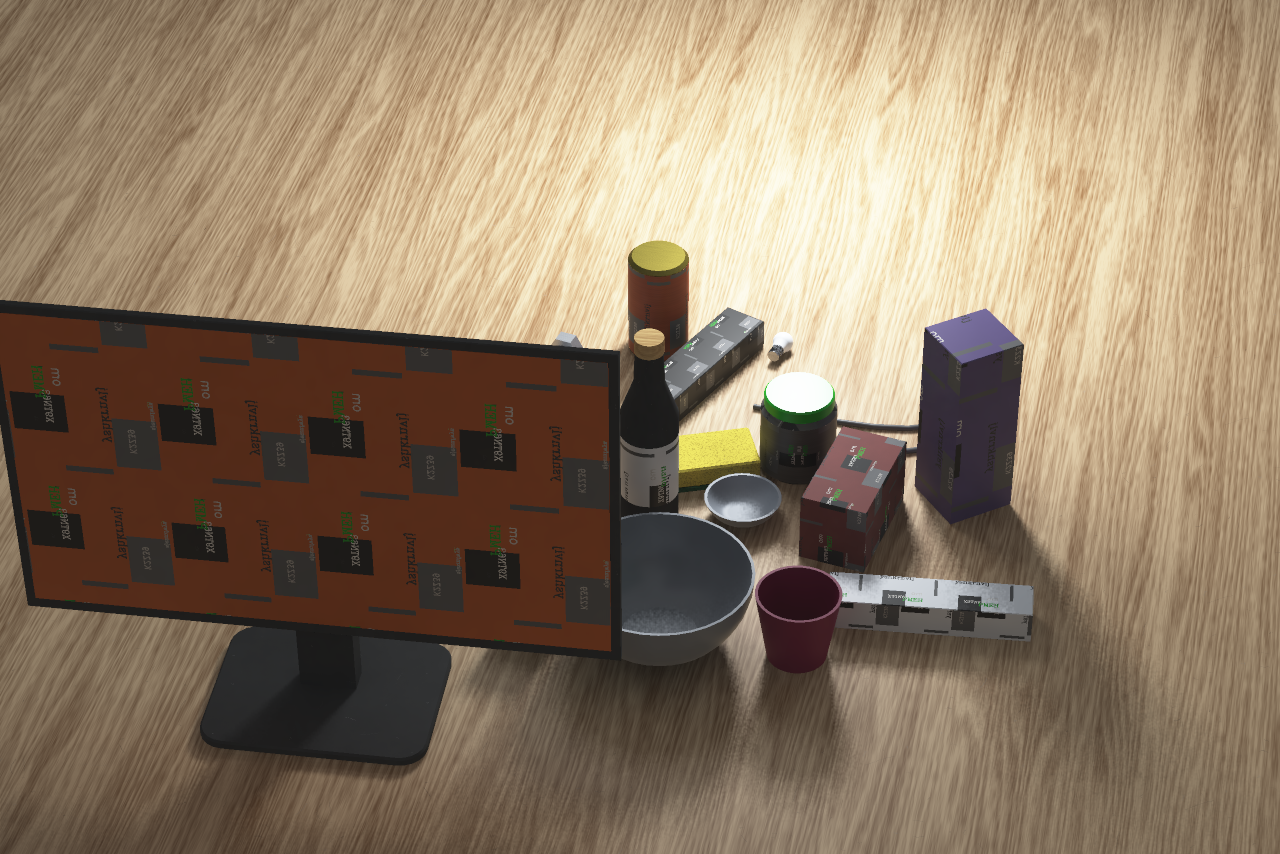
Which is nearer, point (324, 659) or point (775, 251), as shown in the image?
point (324, 659)

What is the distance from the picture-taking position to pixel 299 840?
2990mm

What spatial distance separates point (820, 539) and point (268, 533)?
0.589 meters

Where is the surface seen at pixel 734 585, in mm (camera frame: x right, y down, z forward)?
(93, 156, 3213)

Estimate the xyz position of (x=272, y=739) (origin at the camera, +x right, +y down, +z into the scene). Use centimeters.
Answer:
(-34.7, 29.5, 308.3)

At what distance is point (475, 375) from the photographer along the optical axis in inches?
113.15

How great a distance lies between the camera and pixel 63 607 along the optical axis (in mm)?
3115

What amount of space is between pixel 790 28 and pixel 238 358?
4.684 feet

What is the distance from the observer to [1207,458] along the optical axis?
11.276 feet

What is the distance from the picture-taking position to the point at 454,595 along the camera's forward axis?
3.034m

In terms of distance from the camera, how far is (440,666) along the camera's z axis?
124.57 inches

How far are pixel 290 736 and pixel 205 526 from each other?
0.221 m

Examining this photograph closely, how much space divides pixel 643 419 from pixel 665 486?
0.088m

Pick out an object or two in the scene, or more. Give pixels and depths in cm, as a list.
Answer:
- bottle (649, 433): 325.3 cm
- bowl (742, 499): 337.7 cm

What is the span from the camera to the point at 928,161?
3.894m

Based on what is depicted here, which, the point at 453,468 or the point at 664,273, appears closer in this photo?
the point at 453,468

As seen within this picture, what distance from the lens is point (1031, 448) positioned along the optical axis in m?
3.451

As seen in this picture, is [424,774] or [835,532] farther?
[835,532]
